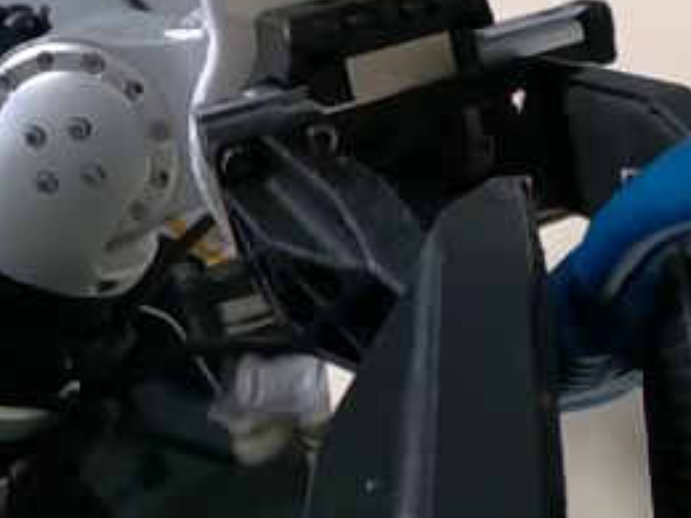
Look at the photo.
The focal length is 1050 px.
- which nearer the spot at [168, 70] vs the spot at [506, 227]: the spot at [506, 227]
- the spot at [586, 269] / the spot at [437, 9] distance: 112 mm
- the spot at [9, 442] camera range: 306 mm
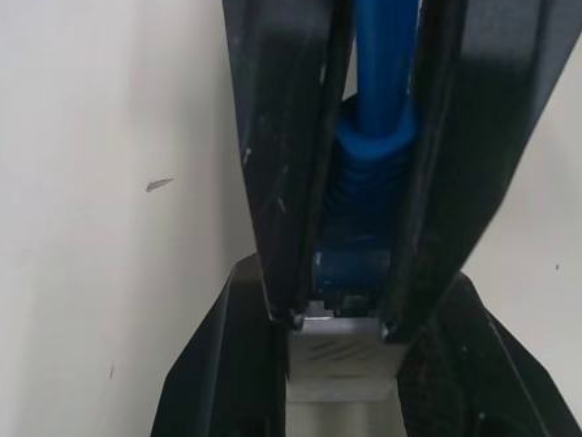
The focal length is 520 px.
- which nearer the white coupler at [336, 363] vs the spot at [159, 197]: the white coupler at [336, 363]
- the spot at [83, 403] / the spot at [508, 339] distance: 79 mm
- the spot at [508, 339] camera range: 68 mm
